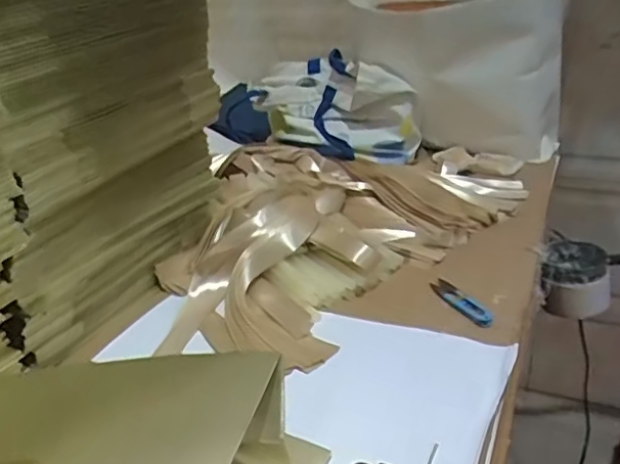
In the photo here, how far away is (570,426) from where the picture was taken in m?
1.438

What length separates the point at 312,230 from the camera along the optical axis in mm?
784

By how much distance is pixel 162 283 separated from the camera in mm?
740

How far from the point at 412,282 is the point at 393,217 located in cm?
13.7

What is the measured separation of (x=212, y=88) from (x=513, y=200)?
499 millimetres

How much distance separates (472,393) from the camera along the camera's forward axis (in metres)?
0.560

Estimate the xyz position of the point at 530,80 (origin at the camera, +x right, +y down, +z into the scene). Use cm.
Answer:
(39.1, -27.0, 105.7)

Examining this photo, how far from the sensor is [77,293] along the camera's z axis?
623 millimetres

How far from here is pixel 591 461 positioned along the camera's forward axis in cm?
137.6

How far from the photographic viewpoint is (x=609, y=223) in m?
1.293

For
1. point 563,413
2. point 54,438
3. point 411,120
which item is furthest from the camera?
point 563,413

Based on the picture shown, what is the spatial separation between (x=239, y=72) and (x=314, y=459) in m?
1.036

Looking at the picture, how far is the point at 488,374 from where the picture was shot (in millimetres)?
569

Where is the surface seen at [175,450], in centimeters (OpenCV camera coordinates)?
(-8.2, 13.3, 36.1)

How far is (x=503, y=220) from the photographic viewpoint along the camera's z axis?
0.857m

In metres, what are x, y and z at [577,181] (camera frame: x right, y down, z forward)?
(0.568, -0.108, 1.265)

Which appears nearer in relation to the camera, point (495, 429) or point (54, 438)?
point (54, 438)

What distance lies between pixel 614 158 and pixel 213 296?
3.313 ft

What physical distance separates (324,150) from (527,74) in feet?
1.220

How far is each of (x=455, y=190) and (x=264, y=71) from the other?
0.424m

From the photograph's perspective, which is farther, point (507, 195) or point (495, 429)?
point (507, 195)

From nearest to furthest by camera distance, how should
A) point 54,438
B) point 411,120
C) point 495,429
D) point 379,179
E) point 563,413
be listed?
point 54,438 → point 495,429 → point 379,179 → point 411,120 → point 563,413

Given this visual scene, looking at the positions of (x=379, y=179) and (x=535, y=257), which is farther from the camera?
(x=379, y=179)
